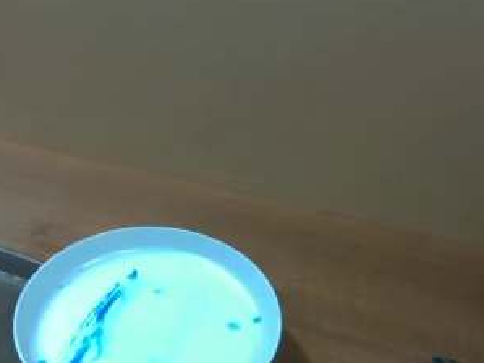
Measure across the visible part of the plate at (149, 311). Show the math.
True size ≈ 18.0 cm
Opposite edges: (13, 327), (280, 327)
Size in the image = 280 - 13 = 267 px
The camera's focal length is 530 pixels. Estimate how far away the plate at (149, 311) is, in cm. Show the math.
Distance = focal length * true size / size in the image = 530 * 18.0 / 267 = 35.7 cm
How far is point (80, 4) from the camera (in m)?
0.631
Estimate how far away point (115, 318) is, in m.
0.382
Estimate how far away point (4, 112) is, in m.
0.736
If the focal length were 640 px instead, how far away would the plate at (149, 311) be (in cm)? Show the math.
Distance = focal length * true size / size in the image = 640 * 18.0 / 267 = 43.1 cm
